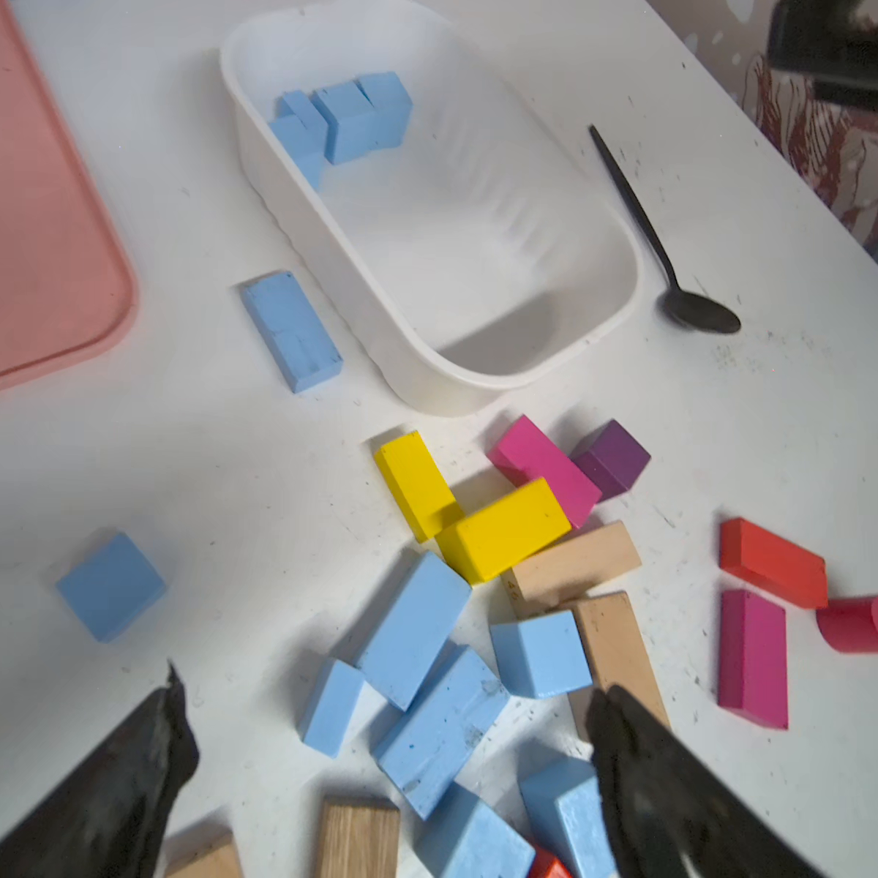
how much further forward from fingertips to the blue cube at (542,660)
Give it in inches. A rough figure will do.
About 3 in, forward only.

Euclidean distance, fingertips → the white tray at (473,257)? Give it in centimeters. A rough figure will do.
It measures 29 cm.

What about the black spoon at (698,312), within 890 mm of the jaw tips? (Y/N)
Y

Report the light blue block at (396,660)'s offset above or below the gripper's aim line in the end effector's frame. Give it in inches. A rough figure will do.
Move 4 in down.

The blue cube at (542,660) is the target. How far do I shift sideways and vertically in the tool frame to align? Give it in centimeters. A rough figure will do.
It's 7 cm right and 9 cm down in the gripper's frame.

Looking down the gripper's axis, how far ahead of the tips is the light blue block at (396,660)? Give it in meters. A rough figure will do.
I'd say 0.09 m.

